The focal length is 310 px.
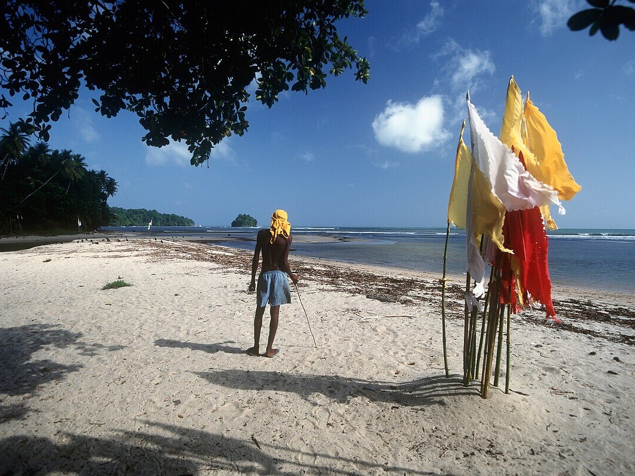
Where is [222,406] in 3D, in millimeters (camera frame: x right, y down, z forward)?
(-951, 1695, 3106)

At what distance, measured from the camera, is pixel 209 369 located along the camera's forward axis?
3938 mm

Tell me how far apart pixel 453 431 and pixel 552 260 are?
2102 cm

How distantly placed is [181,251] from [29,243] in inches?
812

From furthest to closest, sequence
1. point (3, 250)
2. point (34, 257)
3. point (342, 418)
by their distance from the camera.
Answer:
point (3, 250) > point (34, 257) > point (342, 418)

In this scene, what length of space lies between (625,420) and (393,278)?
8327mm

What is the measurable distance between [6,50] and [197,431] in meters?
4.09

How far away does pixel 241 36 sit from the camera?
2967mm

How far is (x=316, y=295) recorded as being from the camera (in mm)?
8148

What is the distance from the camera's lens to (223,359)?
425 centimetres

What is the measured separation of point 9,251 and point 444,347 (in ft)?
86.0

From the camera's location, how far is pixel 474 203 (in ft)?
8.27

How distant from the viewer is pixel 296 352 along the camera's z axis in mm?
4497

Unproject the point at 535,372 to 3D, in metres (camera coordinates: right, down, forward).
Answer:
(2.67, 1.65, 3.77)

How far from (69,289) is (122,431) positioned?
718cm

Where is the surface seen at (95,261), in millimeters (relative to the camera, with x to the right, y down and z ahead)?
(-9731, 1040, 13585)

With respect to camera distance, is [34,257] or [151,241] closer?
[34,257]

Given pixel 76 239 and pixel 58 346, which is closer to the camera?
pixel 58 346

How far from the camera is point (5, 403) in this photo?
10.0 feet

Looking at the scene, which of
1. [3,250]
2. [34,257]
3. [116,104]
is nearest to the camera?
[116,104]

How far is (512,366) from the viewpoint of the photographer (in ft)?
13.0

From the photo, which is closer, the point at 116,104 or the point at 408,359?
the point at 116,104

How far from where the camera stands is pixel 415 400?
312 cm
